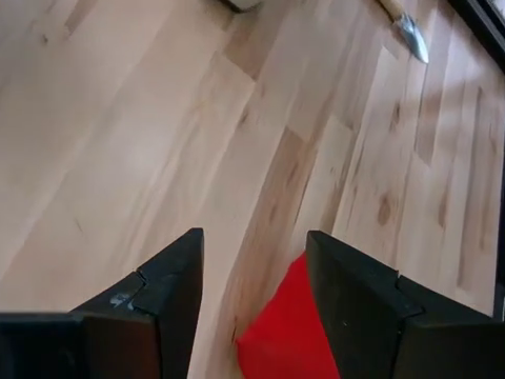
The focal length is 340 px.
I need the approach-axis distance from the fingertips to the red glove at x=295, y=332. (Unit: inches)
3.4 inches
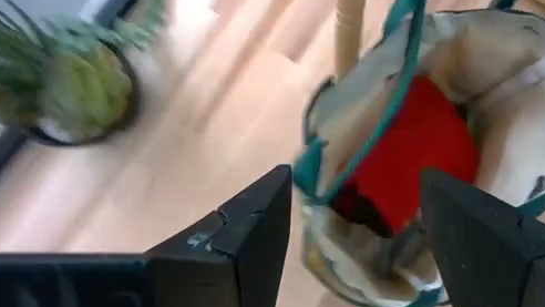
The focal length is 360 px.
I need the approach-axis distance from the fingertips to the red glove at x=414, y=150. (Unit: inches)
5.8 inches
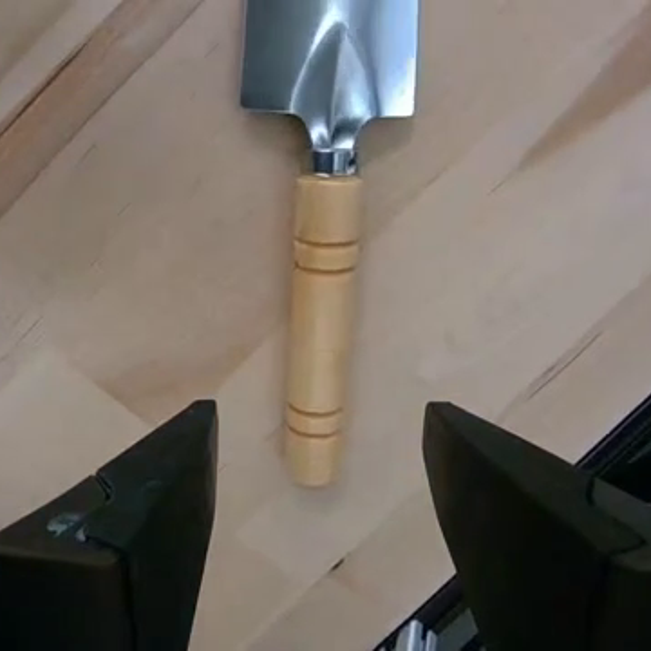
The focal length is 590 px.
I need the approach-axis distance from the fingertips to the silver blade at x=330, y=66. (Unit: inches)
2.3 inches
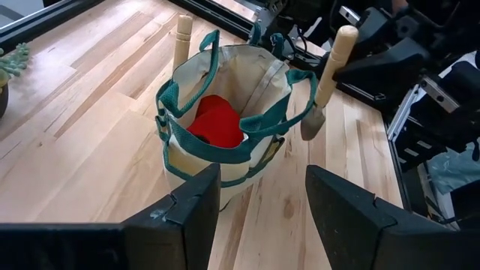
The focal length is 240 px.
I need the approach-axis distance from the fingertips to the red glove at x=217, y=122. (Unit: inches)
8.5 inches
